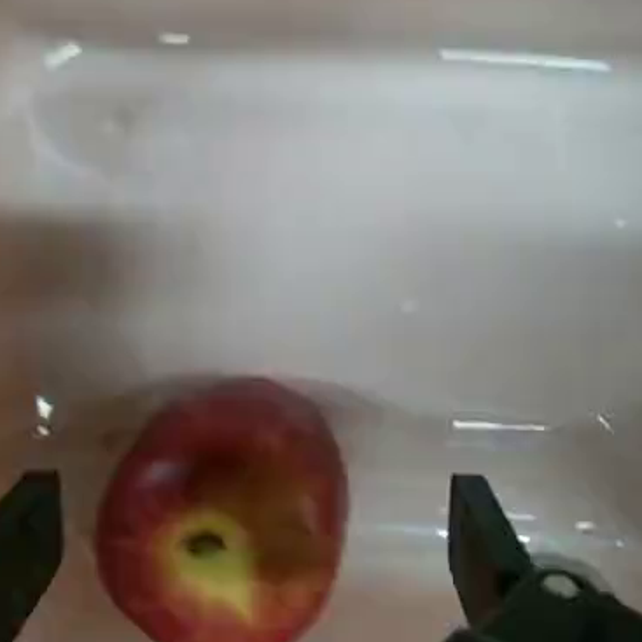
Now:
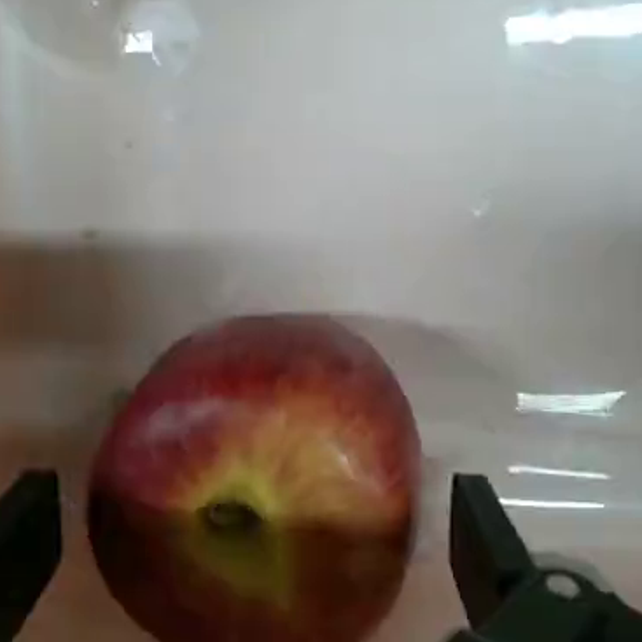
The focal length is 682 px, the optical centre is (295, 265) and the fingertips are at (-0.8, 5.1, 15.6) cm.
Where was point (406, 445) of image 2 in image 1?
[339, 494]
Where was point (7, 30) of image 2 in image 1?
[39, 142]
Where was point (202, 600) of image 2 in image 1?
[184, 606]
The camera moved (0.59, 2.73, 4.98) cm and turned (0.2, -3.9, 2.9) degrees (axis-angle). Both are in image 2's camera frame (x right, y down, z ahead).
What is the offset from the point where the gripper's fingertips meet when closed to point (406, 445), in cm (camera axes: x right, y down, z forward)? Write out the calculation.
Same point in image 1: (339, 494)
Lens distortion: small
Without the rotation = (339, 494) rotated by (-0.2, 3.9, -2.9) degrees = (398, 495)
Shift in y = 495 − 445 = 50 px
Pixels from centre = 495 − 265 = 230 px
Depth = (focal length × move down − pixels from centre × move ahead) ÷ shift = (682 × 2.73 − 230 × 4.98) ÷ 50 = (1861.86 − 1145.4) ÷ 50 = 716.46 ÷ 50 = 14.3 cm
Right of the camera = (x − centre x) × depth ÷ focal length = (406 − 295) × 14.3 ÷ 682 = 2.3 cm
Down from the camera = (y − centre y) × depth ÷ focal length = (445 − 265) × 14.3 ÷ 682 = 3.8 cm
Offset = (right, down, depth) − fingertips = (2.3, 3.8, 14.3) − (-0.8, 5.1, 15.6) = (3.1, -1.3, -1.3) cm
Between the fingers? maybe
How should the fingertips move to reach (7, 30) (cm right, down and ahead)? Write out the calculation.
Same point in image 1: (39, 142)
Lens distortion: small
Without the rotation = (39, 142) rotated by (-0.2, 3.9, -2.9) degrees = (85, 159)
Shift in y = 159 − 30 = 129 px
Pixels from centre = 159 − 265 = -106 px
Depth = (focal length × move down − pixels from centre × move ahead) ÷ shift = (682 × 2.73 − (-106) × 4.98) ÷ 129 = (1861.86 − (-527.88)) ÷ 129 = 2389.74 ÷ 129 = 18.5 cm
Right of the camera = (x − centre x) × depth ÷ focal length = (7 − 295) × 18.5 ÷ 682 = -7.8 cm
Down from the camera = (y − centre y) × depth ÷ focal length = (30 − 265) × 18.5 ÷ 682 = -6.4 cm
Offset = (right, down, depth) − fingertips = (-7.8, -6.4, 18.5) − (-0.8, 5.1, 15.6) = (-7.0, -11.5, 2.9) cm
Between the fingers? no
